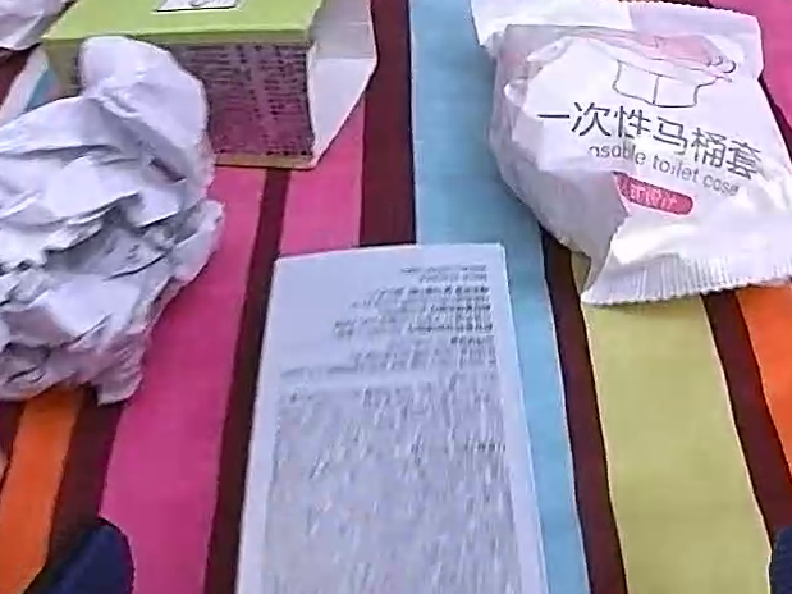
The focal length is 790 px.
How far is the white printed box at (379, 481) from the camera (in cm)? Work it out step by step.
Physical size ≈ 4.6 cm
Opposite edges: (244, 492), (532, 469)
Size in pixels = √((532 - 244)² + (492 - 469)²) = 289 px
Distance from the camera = focal length × physical size / size in pixels = 790 × 4.6 / 289 = 12.6 cm
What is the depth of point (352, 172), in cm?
21.4
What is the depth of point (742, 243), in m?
0.166
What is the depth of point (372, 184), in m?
0.210
